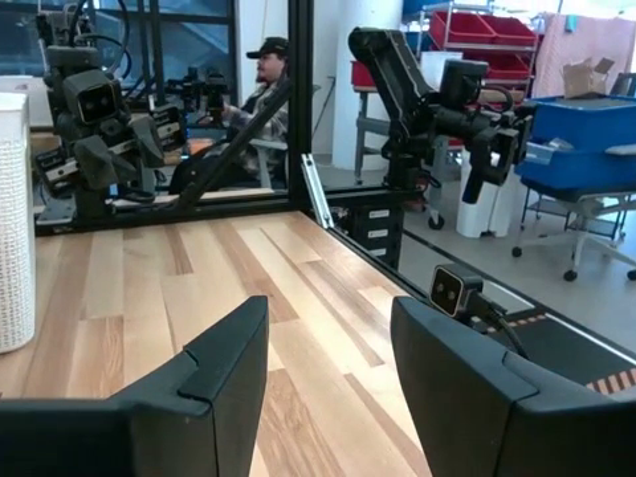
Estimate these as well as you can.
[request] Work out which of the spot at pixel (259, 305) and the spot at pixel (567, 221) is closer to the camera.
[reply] The spot at pixel (259, 305)
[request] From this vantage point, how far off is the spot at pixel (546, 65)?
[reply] Approximately 304.1 cm
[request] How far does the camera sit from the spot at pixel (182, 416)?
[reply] Approximately 4.6 cm
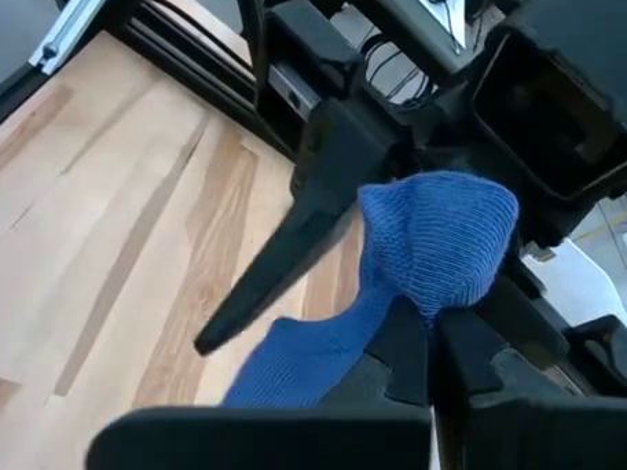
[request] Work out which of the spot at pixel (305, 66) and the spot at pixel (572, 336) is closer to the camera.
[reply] The spot at pixel (572, 336)
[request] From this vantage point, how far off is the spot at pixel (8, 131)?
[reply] Approximately 40.6 cm
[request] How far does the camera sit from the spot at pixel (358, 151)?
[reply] Approximately 13.7 cm
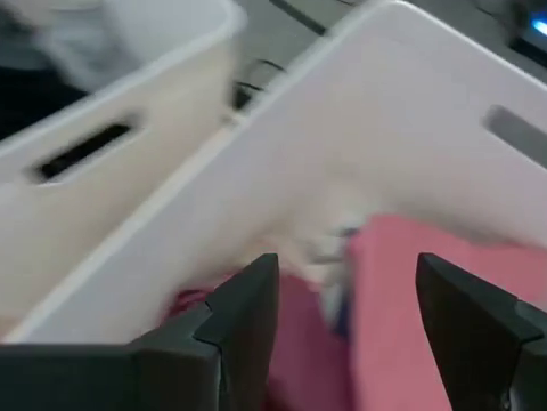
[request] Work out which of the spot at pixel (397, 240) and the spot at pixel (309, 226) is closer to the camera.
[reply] The spot at pixel (397, 240)
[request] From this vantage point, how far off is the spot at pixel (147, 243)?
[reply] Approximately 19.8 cm
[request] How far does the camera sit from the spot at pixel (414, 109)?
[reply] Approximately 28.3 cm
